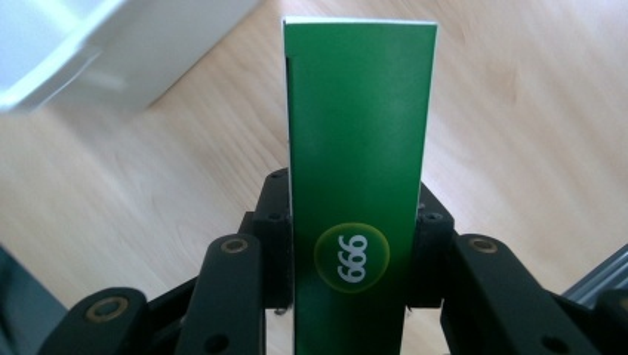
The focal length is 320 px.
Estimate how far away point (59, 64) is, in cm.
13.7
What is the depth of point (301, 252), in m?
0.079
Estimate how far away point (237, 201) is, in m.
0.275
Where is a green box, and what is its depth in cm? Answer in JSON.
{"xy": [359, 61], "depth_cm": 6.6}
